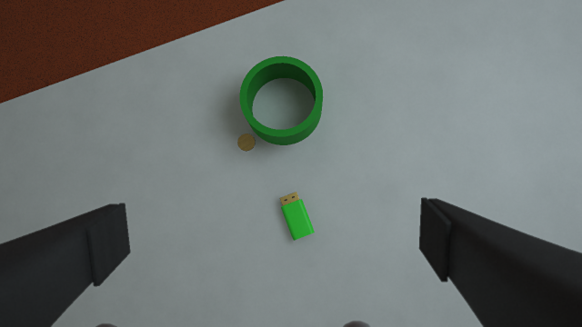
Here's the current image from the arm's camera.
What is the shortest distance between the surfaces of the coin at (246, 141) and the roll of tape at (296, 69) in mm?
5

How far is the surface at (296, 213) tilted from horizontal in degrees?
0

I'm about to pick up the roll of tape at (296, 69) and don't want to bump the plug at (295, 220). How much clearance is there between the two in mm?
57

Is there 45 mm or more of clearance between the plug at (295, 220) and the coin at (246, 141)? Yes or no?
yes

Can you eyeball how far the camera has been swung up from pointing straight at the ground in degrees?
9

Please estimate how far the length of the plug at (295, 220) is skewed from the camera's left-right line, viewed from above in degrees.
69

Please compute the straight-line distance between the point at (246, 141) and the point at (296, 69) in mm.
102

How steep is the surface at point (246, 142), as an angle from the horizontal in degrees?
0

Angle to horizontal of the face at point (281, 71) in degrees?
90

